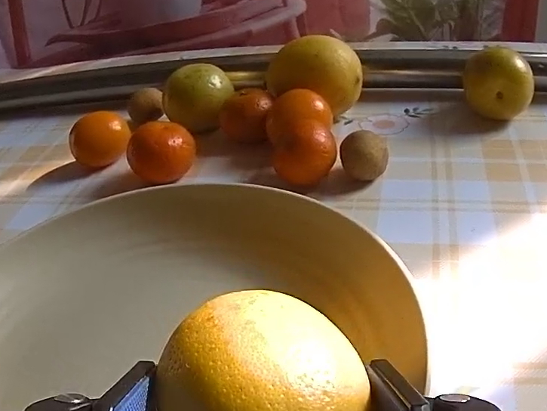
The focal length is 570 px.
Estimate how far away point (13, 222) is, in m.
0.314
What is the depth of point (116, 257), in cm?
25.2
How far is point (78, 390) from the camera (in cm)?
19.9
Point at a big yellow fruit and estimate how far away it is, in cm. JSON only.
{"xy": [266, 394], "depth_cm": 11.1}
